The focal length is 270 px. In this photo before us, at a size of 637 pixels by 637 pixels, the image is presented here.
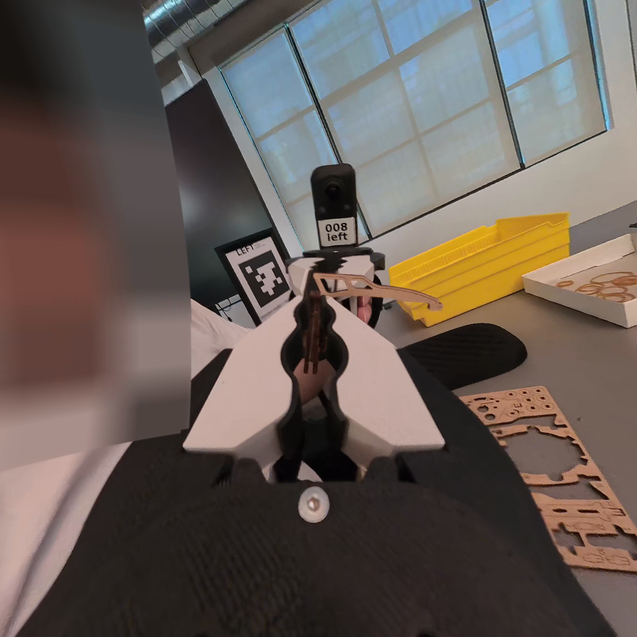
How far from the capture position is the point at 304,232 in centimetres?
294.1

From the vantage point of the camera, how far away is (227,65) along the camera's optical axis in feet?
8.327

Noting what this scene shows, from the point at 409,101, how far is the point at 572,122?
4.907 ft

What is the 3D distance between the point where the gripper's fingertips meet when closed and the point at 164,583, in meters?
0.126

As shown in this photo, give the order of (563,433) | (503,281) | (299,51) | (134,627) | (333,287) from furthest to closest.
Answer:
(299,51)
(503,281)
(563,433)
(333,287)
(134,627)

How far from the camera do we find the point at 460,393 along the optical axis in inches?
13.16

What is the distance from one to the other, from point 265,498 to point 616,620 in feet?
0.740

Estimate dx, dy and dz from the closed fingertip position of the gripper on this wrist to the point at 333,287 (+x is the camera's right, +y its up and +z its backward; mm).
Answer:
(11, 6, -11)

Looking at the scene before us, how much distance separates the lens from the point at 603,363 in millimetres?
281

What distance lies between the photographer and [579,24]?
2.265 metres

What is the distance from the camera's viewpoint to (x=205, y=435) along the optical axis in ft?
0.219

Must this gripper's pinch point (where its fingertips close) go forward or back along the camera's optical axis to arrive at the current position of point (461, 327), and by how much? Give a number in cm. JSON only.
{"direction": "forward", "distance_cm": 28.4}

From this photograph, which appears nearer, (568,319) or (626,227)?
(568,319)

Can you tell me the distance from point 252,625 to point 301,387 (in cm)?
39.2

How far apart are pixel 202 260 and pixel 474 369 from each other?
1494mm

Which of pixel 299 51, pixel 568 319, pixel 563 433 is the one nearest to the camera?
pixel 563 433

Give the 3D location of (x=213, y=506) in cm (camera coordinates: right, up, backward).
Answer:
(-2.0, -3.5, -5.0)

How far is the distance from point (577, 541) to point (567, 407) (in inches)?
4.86

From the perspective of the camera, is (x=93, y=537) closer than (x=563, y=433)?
Yes

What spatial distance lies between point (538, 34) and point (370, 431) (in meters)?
3.840

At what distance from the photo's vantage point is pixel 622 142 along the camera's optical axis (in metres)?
2.412

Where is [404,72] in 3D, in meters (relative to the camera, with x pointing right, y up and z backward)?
(0.799, 2.278, -2.471)

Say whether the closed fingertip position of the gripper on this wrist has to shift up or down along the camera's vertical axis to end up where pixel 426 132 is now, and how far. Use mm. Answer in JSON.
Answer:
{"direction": "up", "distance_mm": 1787}

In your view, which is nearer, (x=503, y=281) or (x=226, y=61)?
(x=503, y=281)

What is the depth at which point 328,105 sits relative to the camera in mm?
2593

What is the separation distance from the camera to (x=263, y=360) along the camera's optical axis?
0.293 feet

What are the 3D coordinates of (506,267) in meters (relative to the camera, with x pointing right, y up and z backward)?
(0.335, 0.091, -0.477)
